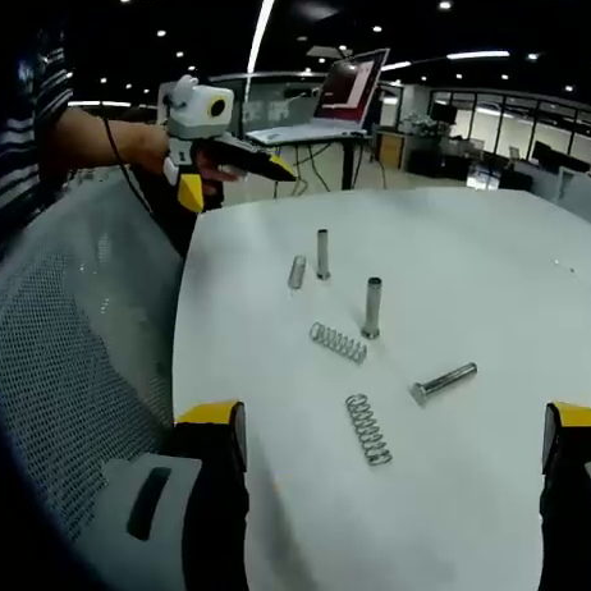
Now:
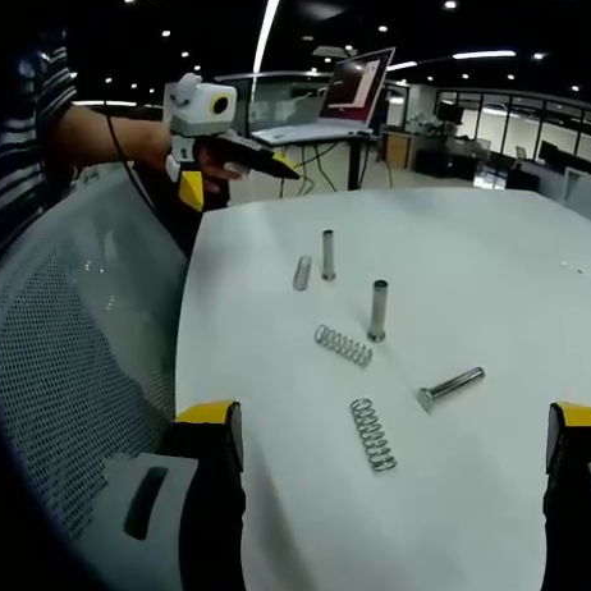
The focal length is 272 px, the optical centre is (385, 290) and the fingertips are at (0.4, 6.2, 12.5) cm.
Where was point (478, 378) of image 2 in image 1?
[471, 374]
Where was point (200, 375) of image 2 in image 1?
[196, 377]
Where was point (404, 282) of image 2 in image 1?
[398, 280]
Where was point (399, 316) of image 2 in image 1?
[393, 313]
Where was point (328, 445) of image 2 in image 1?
[325, 440]
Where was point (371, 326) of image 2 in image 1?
[366, 324]
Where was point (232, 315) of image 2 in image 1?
[228, 315]
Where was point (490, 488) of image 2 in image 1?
[483, 481]
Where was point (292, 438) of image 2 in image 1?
[290, 434]
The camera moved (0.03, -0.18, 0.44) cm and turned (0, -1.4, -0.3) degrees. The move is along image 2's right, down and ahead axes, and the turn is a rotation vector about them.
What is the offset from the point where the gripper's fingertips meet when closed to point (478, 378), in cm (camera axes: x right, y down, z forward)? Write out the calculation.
In image 1: (471, 374)
Lens distortion: small
With the camera's turn undone = (471, 374) rotated by (0, 1.4, 0.3) degrees = (478, 375)
Disparity in y = 375 - 378 = -3 px, too small to triangulate
Estimated depth ≈ 20.8 cm
Right of the camera ≈ 7.7 cm
Down from the camera ≈ 7.3 cm
From the fingertips = (right, down, depth) - fingertips = (7.7, 7.3, 20.8) - (0.4, 6.2, 12.5) = (7.3, 1.1, 8.3) cm
If I closed now, would that point be between the fingertips? no
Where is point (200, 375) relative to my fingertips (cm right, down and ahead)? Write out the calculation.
In image 1: (196, 377)
Lens distortion: too large to triangulate
Estimated depth ≈ 17.9 cm
Right of the camera ≈ -15.4 cm
Down from the camera ≈ 7.0 cm
From the fingertips = (right, down, depth) - fingertips = (-15.4, 7.0, 17.9) - (0.4, 6.2, 12.5) = (-15.8, 0.8, 5.4) cm
If I closed now, would that point be between the fingertips? no
